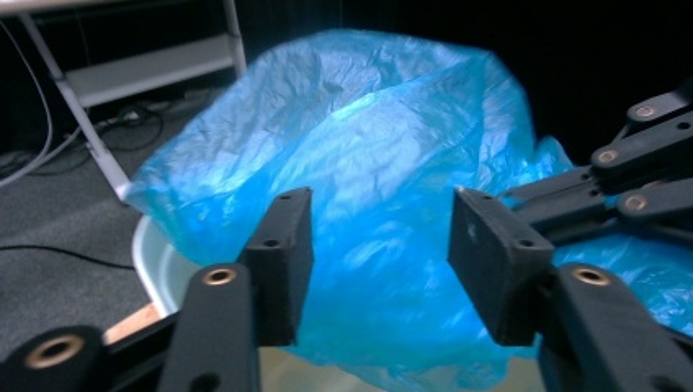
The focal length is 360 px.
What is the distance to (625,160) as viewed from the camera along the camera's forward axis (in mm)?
123

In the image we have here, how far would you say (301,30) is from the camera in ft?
7.27

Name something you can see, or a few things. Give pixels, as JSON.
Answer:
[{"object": "bag", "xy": [368, 123]}]

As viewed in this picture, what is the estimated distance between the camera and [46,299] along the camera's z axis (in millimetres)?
1095

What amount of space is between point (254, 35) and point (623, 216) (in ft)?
7.34

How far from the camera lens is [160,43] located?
5.466ft

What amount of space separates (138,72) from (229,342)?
72.12 inches

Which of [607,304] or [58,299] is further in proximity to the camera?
[58,299]

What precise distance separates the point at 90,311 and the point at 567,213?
4.382 feet

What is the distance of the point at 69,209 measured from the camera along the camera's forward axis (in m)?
1.36

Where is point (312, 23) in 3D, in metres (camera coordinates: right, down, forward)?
(-0.220, -1.102, 2.243)

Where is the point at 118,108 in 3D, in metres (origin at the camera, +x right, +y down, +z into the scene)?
(-1.187, -0.459, 1.823)

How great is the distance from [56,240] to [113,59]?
2.714 feet

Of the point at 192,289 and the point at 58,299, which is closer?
the point at 192,289

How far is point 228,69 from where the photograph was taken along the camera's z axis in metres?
2.04

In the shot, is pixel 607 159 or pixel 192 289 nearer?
pixel 192 289

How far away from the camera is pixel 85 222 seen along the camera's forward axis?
1320 mm

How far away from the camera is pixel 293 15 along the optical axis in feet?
6.99
